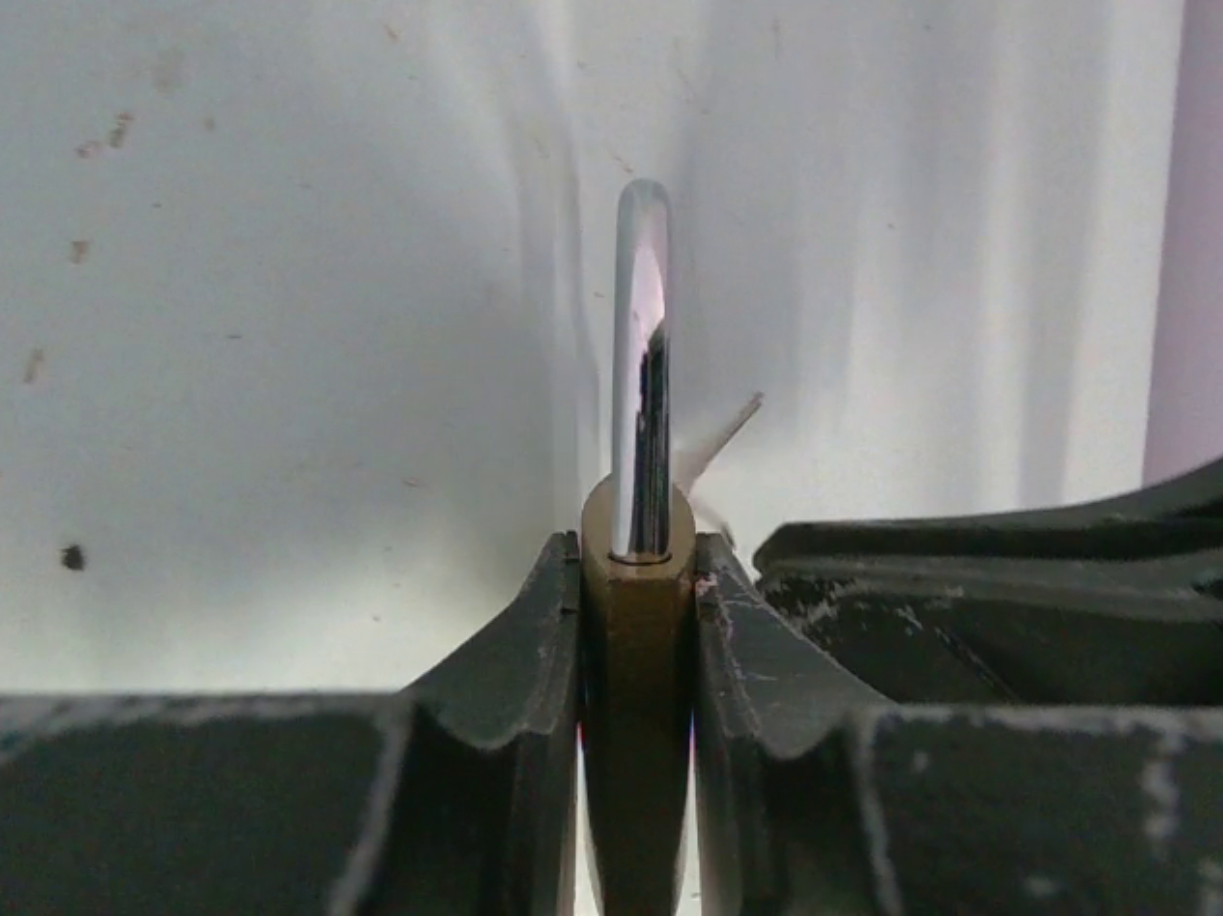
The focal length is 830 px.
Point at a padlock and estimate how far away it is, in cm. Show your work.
Position in the image: (638, 723)
Opposite edges: (580, 548), (694, 548)
Size in the image = 694 − 580 = 114 px
Physical size ≈ 1.5 cm
Distance from the camera = focal length × physical size ÷ size in the image = 830 × 1.5 ÷ 114 = 10.9 cm
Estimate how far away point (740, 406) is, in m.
0.212
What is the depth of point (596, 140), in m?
0.165
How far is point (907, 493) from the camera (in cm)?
29.5
